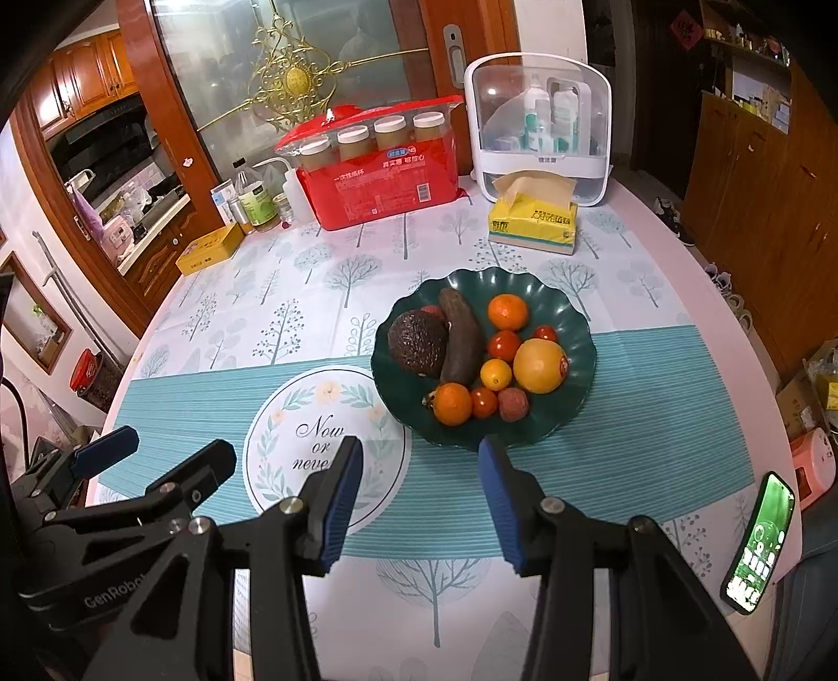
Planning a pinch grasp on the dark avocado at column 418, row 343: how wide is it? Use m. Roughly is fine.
0.06 m
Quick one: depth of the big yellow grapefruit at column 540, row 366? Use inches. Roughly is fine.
11 in
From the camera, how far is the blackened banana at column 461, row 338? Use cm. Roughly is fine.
32 cm
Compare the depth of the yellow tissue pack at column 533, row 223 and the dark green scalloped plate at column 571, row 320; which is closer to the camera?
The dark green scalloped plate
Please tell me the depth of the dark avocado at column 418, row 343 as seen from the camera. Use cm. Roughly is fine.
31 cm
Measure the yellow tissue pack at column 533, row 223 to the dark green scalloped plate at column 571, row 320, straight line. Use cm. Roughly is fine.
18 cm
